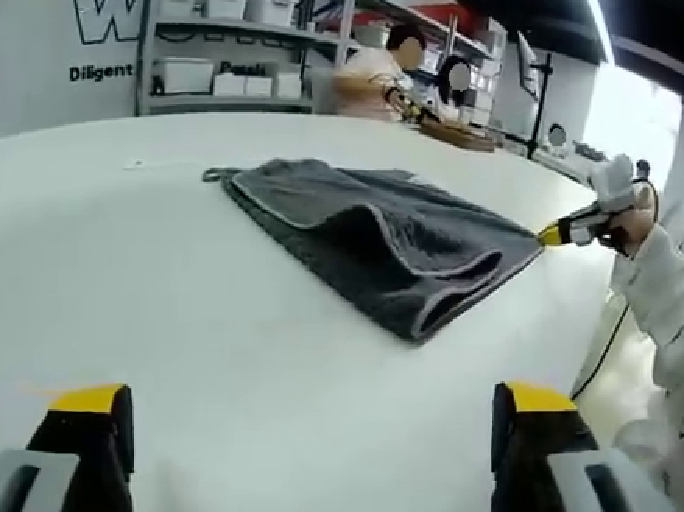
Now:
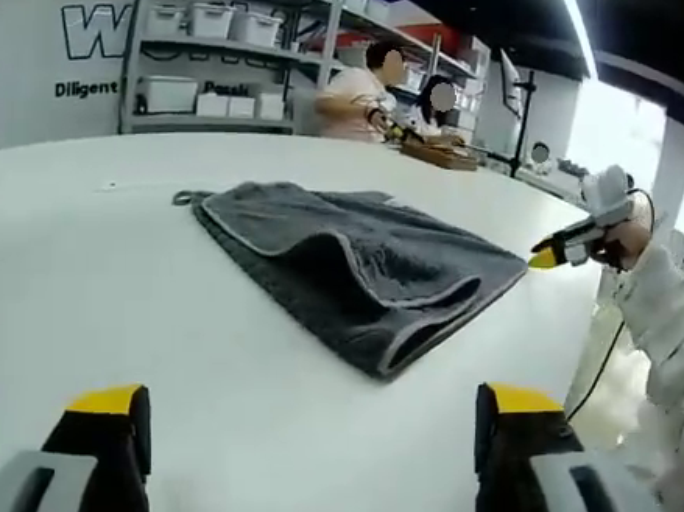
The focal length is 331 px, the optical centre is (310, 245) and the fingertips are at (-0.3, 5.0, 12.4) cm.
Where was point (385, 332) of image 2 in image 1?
[416, 298]
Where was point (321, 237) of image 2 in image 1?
[356, 209]
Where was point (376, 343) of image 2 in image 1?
[408, 307]
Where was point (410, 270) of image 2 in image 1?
[436, 242]
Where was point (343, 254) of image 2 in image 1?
[377, 225]
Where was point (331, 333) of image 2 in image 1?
[365, 299]
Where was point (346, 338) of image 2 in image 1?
[379, 303]
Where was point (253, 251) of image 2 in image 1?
[287, 224]
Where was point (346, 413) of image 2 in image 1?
[378, 377]
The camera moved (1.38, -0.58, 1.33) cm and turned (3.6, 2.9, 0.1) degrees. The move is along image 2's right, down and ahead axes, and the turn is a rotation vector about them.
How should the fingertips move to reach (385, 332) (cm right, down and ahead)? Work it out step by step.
Match in image 1: (416, 298)
Lens distortion: too large to triangulate
Estimated depth ≈ 22.1 cm
Right of the camera ≈ 5.2 cm
Down from the camera ≈ 6.1 cm
Offset = (right, down, depth) − fingertips = (5.2, 6.1, 22.1) − (-0.3, 5.0, 12.4) = (5.5, 1.1, 9.7) cm
Would the fingertips close on that exact spot? no
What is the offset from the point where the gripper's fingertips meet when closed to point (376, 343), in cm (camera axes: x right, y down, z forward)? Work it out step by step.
Match in image 1: (408, 307)
Lens distortion: too large to triangulate
Estimated depth ≈ 21.6 cm
Right of the camera ≈ 4.5 cm
Down from the camera ≈ 6.7 cm
Offset = (right, down, depth) − fingertips = (4.5, 6.7, 21.6) − (-0.3, 5.0, 12.4) = (4.8, 1.7, 9.2) cm
Would the fingertips close on that exact spot? no
